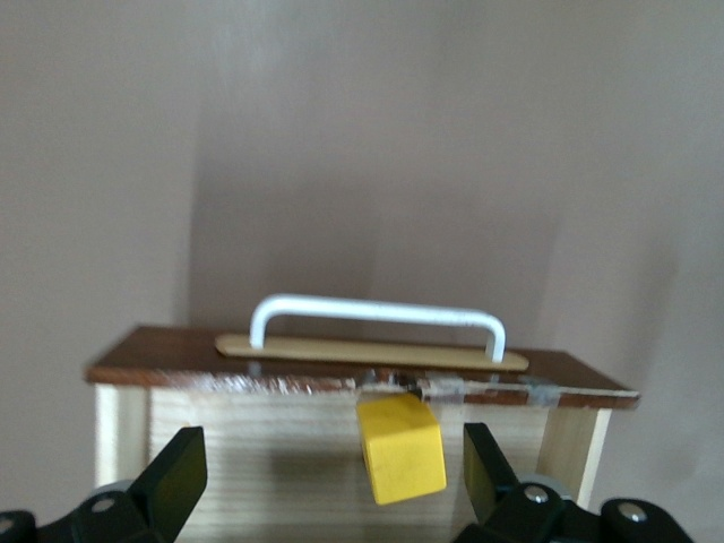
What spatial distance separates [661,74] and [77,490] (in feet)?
2.24

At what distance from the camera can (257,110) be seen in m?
0.36

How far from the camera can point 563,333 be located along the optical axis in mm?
467

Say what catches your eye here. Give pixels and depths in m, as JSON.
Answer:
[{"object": "white handle", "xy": [379, 311], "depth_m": 0.268}, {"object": "block", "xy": [399, 448], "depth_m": 0.260}]

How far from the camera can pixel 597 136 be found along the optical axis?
1.375 feet

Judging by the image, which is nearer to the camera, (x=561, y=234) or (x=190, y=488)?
(x=190, y=488)

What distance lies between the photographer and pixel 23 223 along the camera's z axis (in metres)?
0.35

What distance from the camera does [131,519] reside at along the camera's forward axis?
98 millimetres

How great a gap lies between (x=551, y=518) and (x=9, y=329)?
1.451 ft

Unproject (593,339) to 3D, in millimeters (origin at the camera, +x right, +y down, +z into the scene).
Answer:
(250, 73, 475)

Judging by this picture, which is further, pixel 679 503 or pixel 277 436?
pixel 679 503

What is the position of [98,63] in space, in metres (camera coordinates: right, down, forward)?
(-0.208, -0.164, 0.339)

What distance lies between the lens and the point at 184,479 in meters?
0.13

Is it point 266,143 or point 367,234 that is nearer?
point 266,143

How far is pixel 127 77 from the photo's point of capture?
0.34m

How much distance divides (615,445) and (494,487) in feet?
1.62

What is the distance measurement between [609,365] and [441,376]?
0.33 m

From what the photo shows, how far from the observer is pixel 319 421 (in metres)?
0.31
